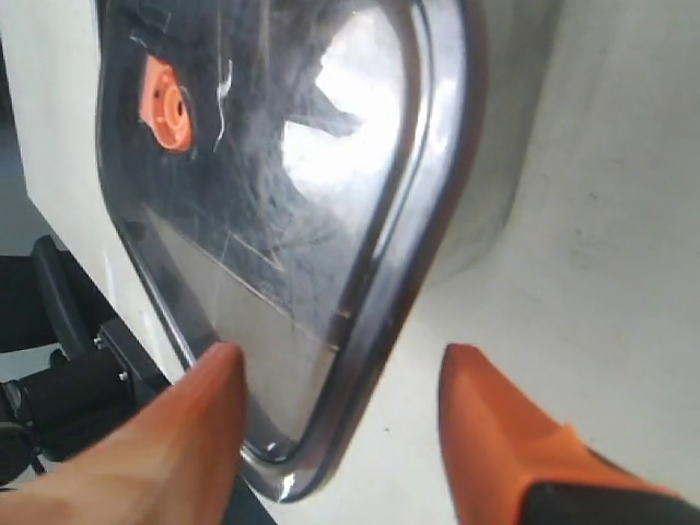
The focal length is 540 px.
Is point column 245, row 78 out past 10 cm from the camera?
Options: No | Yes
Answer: Yes
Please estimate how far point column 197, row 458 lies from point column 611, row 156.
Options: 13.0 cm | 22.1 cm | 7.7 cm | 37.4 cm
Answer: 13.0 cm
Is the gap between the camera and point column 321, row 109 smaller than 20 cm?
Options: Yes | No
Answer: Yes
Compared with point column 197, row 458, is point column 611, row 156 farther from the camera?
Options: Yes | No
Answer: Yes
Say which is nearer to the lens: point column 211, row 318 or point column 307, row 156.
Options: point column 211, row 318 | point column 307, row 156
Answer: point column 307, row 156
